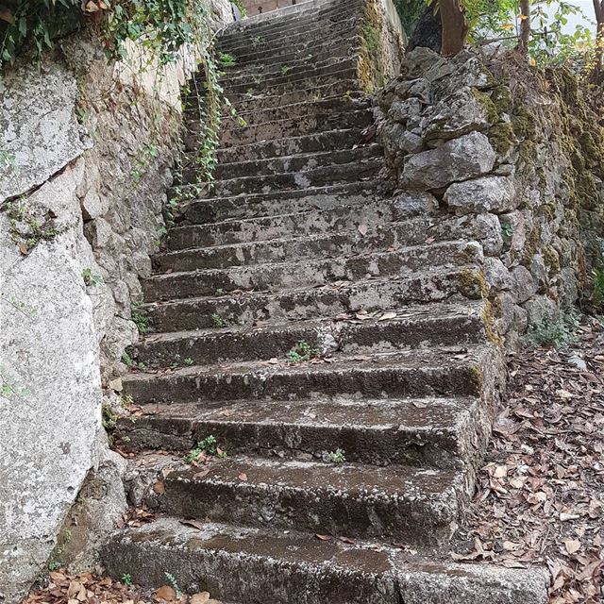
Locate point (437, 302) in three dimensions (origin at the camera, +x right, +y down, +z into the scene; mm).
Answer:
(822, 3, 2988)

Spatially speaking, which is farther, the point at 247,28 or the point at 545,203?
the point at 247,28

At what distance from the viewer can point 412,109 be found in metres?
3.79

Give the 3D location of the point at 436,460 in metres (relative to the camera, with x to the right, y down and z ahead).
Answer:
(0.56, 0.66, 2.07)

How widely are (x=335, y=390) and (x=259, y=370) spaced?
18.1 inches

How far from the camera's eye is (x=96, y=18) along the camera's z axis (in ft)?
7.35

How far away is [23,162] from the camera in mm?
2174

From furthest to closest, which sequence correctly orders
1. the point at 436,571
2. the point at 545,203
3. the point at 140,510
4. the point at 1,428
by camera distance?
1. the point at 545,203
2. the point at 140,510
3. the point at 1,428
4. the point at 436,571

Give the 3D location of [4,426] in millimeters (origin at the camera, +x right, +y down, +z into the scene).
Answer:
(-1242, 518, 2053)

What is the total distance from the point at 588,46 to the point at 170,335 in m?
5.90

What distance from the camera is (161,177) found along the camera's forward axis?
13.9 ft

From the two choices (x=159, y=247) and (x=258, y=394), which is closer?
(x=258, y=394)

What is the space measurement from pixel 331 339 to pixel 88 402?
4.35 ft

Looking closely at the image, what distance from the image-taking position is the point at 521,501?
207 centimetres

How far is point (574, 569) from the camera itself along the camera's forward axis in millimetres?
1720

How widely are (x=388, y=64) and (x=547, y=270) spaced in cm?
477

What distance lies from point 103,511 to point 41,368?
2.42 feet

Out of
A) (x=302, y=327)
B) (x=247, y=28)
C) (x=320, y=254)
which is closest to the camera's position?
(x=302, y=327)

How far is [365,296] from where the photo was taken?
308cm

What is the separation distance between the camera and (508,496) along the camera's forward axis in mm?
2098

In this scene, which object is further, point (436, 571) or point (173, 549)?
point (173, 549)

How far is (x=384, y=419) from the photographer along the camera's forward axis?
7.38 feet

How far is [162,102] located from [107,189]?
160 centimetres
